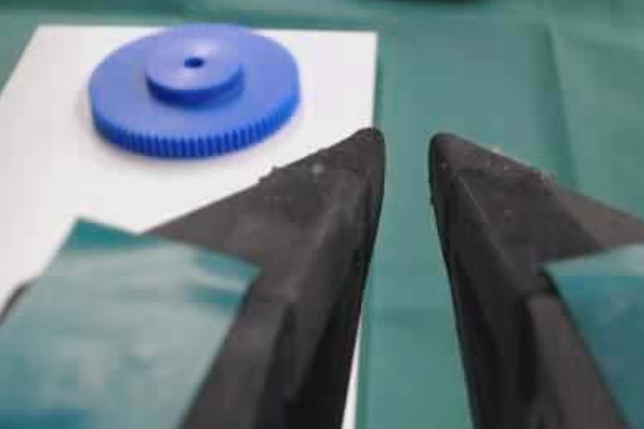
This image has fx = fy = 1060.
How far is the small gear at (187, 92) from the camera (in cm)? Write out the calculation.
True span ≈ 11.2 cm
Edges: (91, 109), (298, 74)
Span in pixels = √((298 - 91)² + (109 - 74)²) = 210 px
Distance = focal length · true span / span in pixels = 1060 · 11.2 / 210 = 56.5 cm
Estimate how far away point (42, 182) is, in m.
0.527
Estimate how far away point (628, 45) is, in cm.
64.8
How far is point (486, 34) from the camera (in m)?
0.656
